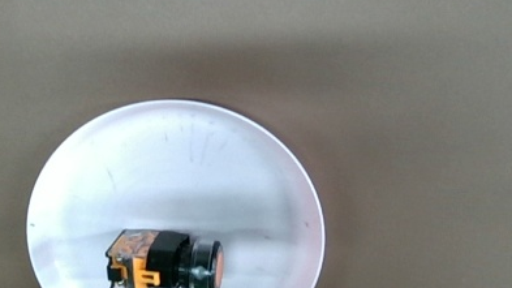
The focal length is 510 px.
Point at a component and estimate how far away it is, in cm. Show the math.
Location: (149, 258)
Edges: (108, 263), (223, 263)
Span in pixels = 223 − 108 = 115 px
Actual span ≈ 6.9 cm
Depth = focal length × actual span / span in pixels = 510 × 6.9 / 115 = 30.6 cm
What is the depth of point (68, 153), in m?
0.300
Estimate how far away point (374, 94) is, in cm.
30.0
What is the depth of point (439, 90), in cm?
29.9
